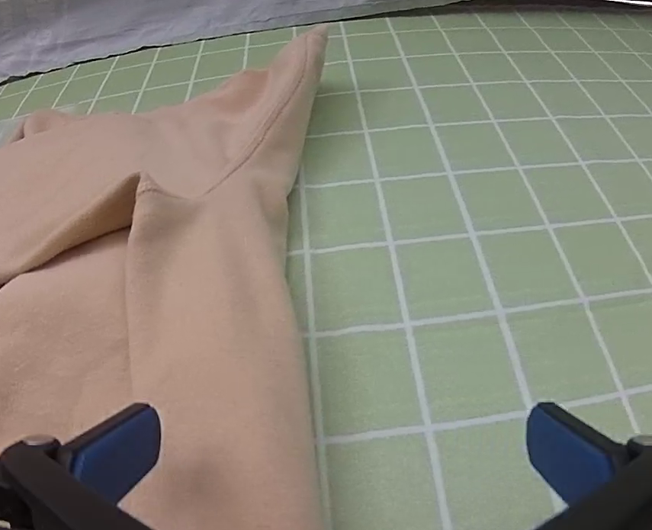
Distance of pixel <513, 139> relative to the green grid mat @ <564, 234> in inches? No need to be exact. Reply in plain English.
Close to 3 inches.
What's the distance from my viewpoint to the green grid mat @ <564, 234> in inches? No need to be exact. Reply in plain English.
Depth: 10 inches.
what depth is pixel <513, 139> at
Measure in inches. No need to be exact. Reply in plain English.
Pixel <513, 139> sits about 12 inches away.
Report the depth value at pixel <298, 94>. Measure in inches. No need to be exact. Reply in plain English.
Somewhere near 12 inches.
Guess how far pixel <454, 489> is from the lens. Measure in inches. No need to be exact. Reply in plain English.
Close to 7 inches.
